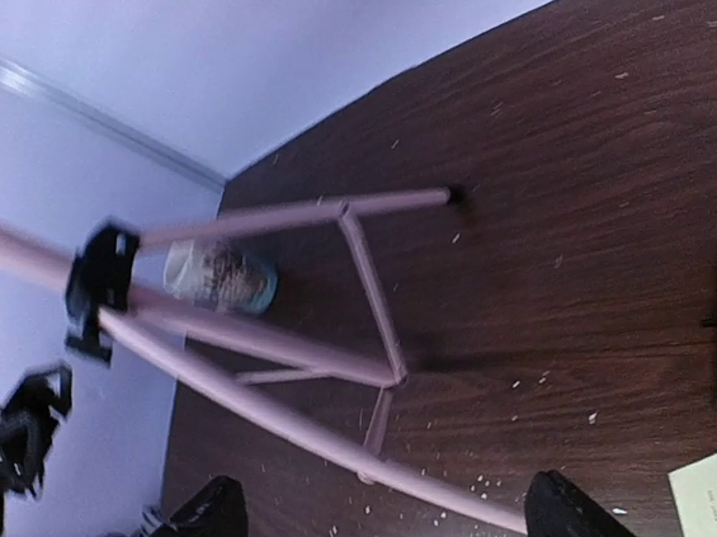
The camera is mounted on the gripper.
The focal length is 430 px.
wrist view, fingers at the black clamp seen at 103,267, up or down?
up
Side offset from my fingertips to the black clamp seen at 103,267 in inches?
left: 5.3 in
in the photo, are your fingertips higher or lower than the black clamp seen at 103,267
lower
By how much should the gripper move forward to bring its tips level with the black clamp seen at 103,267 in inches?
4.0 in
